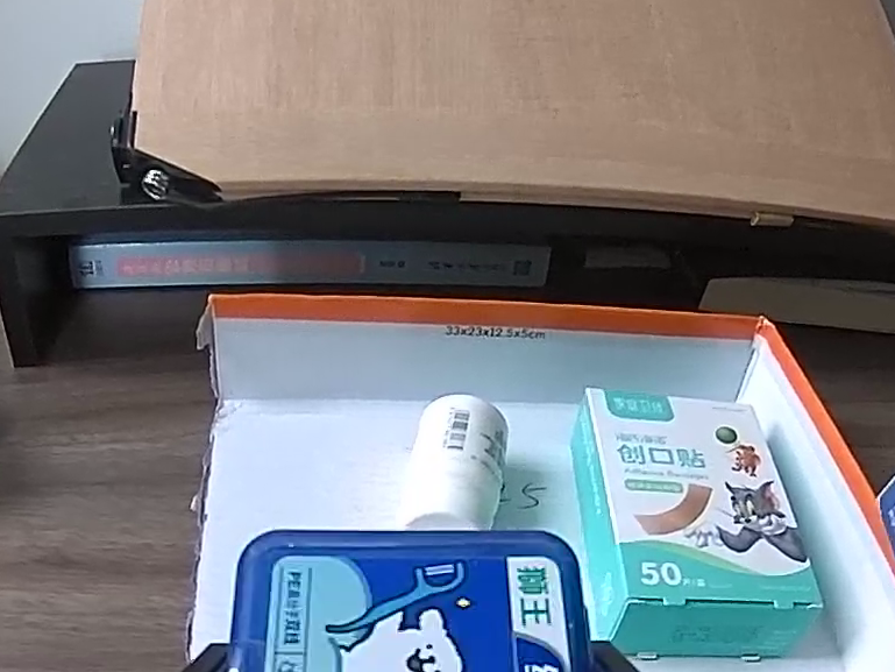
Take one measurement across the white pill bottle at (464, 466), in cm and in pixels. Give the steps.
True span ≈ 3.2 cm
Opposite edges: (408, 457), (503, 473)
Apparent span = √((503 − 408)² + (473 − 457)²) = 96 px
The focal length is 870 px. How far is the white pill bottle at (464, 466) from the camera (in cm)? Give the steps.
Depth = focal length × true span / apparent span = 870 × 3.2 / 96 = 29.0 cm
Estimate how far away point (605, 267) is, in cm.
44.0
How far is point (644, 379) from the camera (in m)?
0.348
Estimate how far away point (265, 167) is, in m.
0.299
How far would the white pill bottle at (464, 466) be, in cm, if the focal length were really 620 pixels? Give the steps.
Depth = focal length × true span / apparent span = 620 × 3.2 / 96 = 20.7 cm
